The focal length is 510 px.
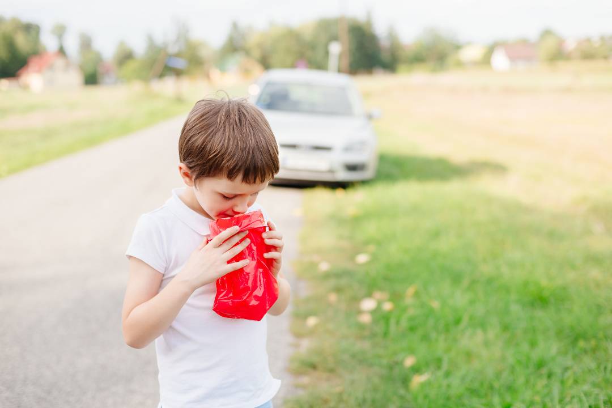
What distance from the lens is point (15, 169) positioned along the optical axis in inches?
302

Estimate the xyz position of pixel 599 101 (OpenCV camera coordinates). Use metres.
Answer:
(14.43, -5.06, 25.20)

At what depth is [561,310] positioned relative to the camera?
3.37 metres

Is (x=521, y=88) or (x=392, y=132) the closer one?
(x=392, y=132)

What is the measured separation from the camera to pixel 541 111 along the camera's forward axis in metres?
23.0

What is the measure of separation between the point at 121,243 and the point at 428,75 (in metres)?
54.2

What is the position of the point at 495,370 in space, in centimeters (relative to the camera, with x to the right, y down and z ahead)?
(100, 88, 271)

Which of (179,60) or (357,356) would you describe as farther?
(179,60)

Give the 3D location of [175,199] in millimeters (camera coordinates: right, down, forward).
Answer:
(-348, -11, 1363)

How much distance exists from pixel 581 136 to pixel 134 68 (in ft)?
103

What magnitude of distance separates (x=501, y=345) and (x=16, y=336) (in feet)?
9.17

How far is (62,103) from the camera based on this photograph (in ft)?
72.0

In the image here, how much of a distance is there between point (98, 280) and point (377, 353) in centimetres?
217

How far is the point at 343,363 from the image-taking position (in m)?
2.80

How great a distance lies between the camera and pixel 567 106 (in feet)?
80.2

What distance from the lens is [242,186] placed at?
125cm

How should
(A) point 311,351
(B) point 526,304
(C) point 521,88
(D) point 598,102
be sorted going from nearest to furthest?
1. (A) point 311,351
2. (B) point 526,304
3. (D) point 598,102
4. (C) point 521,88

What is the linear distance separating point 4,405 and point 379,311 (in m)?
2.17

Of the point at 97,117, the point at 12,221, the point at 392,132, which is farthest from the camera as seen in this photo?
the point at 97,117

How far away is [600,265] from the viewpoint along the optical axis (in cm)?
427

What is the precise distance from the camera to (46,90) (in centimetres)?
2734

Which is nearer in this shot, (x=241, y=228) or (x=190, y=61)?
(x=241, y=228)

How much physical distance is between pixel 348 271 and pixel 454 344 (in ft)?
4.09
